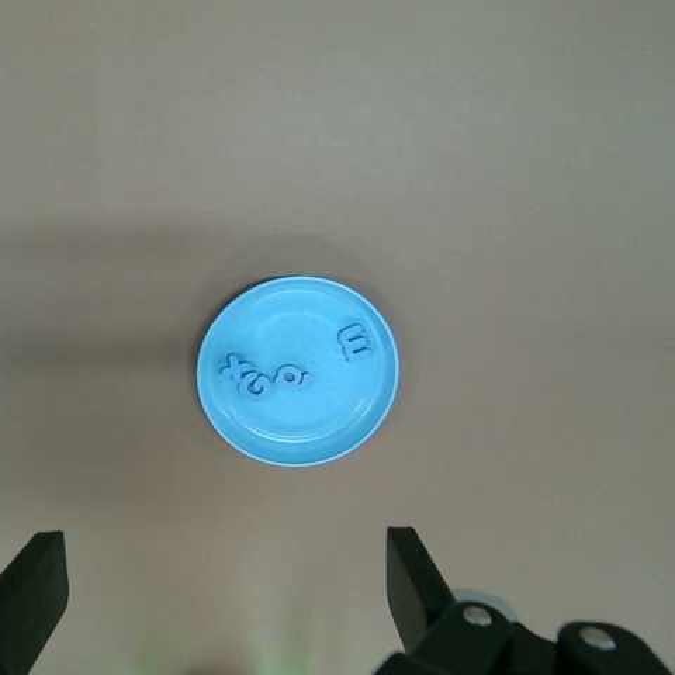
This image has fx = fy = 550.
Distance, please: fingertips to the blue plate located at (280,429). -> 0.402 m
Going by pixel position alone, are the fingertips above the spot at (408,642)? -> yes
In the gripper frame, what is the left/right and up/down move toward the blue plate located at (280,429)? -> right: 0.034 m / down: 0.079 m
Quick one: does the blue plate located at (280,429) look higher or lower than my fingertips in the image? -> higher
